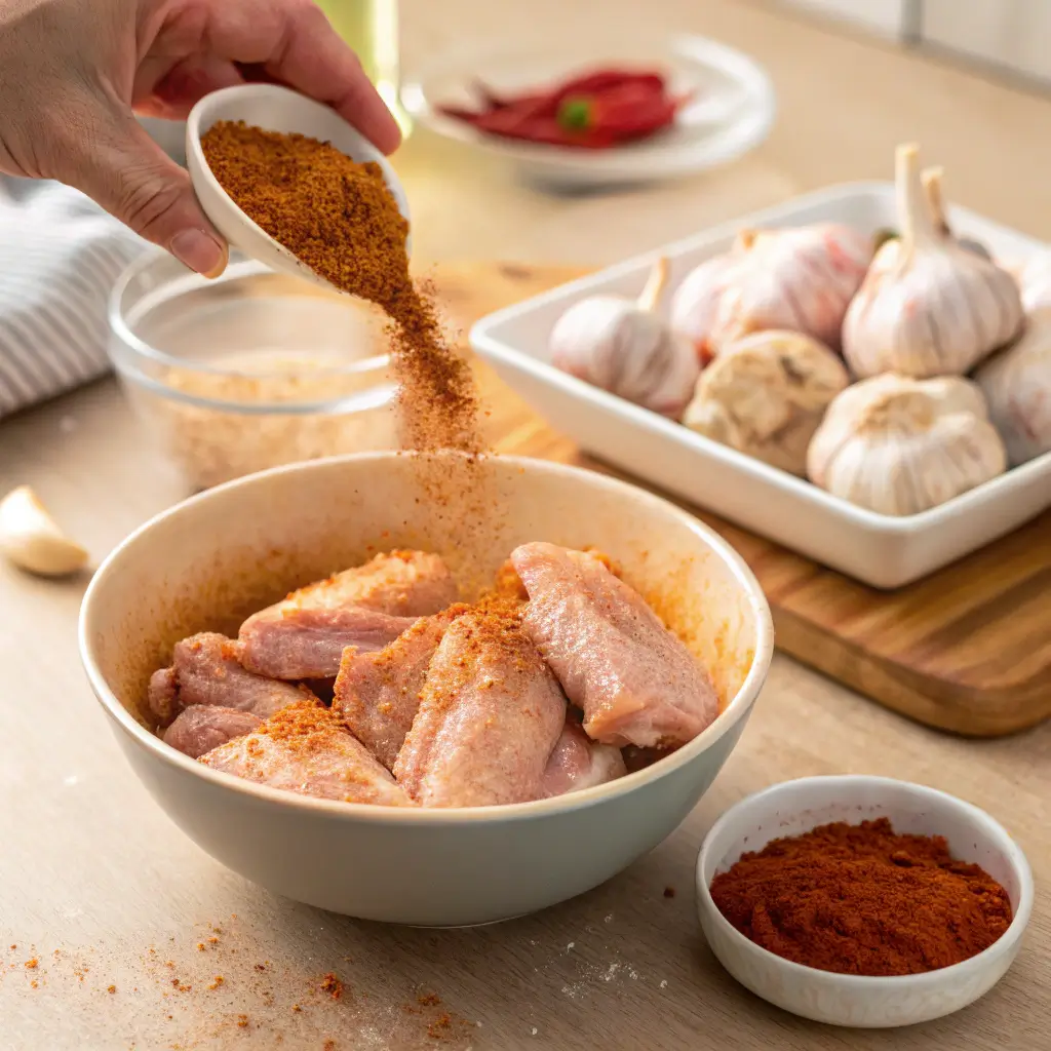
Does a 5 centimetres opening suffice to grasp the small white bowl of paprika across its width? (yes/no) no
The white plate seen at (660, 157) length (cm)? 18.0
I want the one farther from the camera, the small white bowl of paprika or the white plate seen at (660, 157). white plate
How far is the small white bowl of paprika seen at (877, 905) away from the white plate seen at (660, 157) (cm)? 54.7
